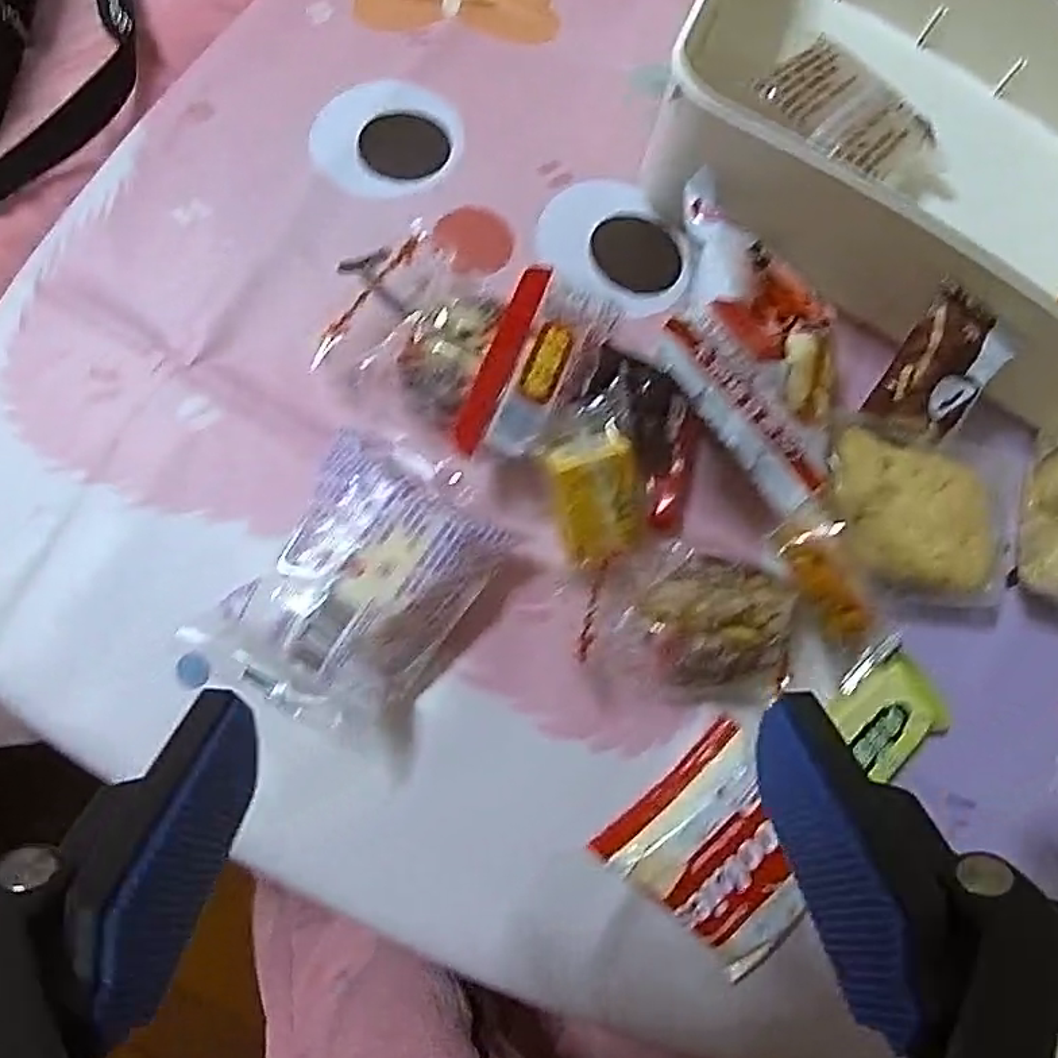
Q1. To keep a napkin apart from the white rectangular plastic bin at column 946, row 118, which side of the photo, left or right, should it be placed on?
A1. Left.

Q2. Say someone nudges the glossy brown chocolate-bar wrapper straight toward the middle of the picture. Would it slide left or right?
A2. Left.

